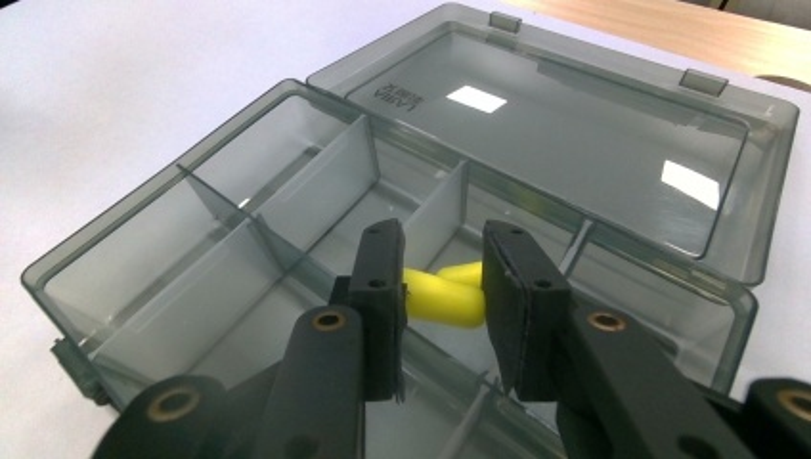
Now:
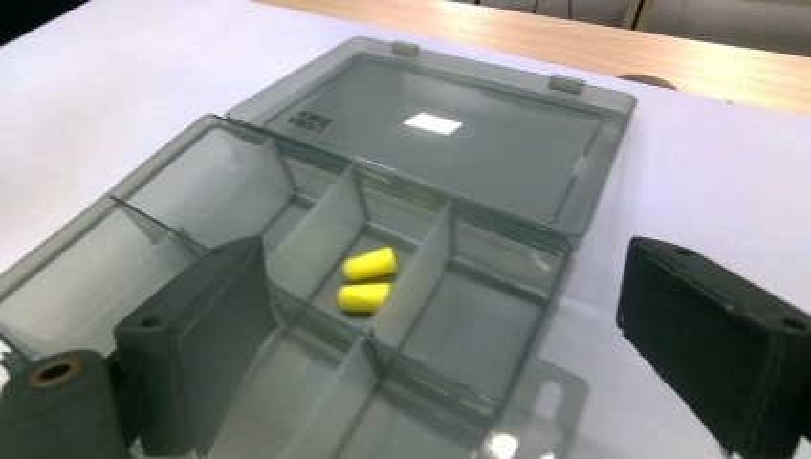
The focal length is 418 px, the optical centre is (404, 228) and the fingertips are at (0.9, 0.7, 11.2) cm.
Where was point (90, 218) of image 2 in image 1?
[156, 187]
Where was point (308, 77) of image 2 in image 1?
[395, 45]
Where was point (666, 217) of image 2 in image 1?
out of view
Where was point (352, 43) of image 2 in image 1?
[444, 10]
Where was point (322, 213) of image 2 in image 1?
[429, 210]
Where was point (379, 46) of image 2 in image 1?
[474, 17]
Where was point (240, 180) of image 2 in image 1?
[327, 160]
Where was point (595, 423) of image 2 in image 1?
out of view
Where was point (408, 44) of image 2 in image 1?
[509, 17]
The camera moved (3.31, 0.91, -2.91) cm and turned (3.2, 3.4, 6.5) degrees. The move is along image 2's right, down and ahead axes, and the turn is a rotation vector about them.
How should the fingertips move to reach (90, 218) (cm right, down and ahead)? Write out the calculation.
Same point in image 1: (156, 187)
Lens distortion: small
With the camera's turn undone = (156, 187) rotated by (-3.2, -3.4, -6.5) degrees = (120, 240)
Parallax in x = 120 - 90 = 30 px
Pixels from centre = 120 - 404 = -284 px
Depth = (focal length × move right - pixels from centre × move ahead) / parallax = (418 × 3.31 - (-284) × (-2.91)) / 30 = (1383.58 - 826.44) / 30 = 557.14 / 30 = 18.6 cm
Right of the camera ≈ -14.2 cm
Down from the camera ≈ -0.4 cm
From the fingertips = (right, down, depth) - fingertips = (-14.2, -0.4, 18.6) - (0.9, 0.7, 11.2) = (-15.1, -1.1, 7.4) cm
Between the fingers? no
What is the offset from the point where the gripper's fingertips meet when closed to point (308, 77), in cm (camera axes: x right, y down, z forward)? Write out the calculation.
Same point in image 1: (395, 45)
Lens distortion: small
With the camera's turn undone = (395, 45) rotated by (-3.2, -3.4, -6.5) degrees = (352, 75)
Parallax in x = 352 - 308 = 44 px
Pixels from centre = 352 - 404 = -52 px
Depth = (focal length × move right - pixels from centre × move ahead) / parallax = (418 × 3.31 - (-52) × (-2.91)) / 44 = (1383.58 - 151.32) / 44 = 1232.26 / 44 = 28.0 cm
Right of the camera = (x - centre x) × depth / focal length = (308 - 404) × 28.0 / 418 = -6.4 cm
Down from the camera = (y - centre y) × depth / focal length = (77 - 228) × 28.0 / 418 = -10.1 cm
From the fingertips = (right, down, depth) - fingertips = (-6.4, -10.1, 28.0) - (0.9, 0.7, 11.2) = (-7.3, -10.8, 16.8) cm
Between the fingers? no
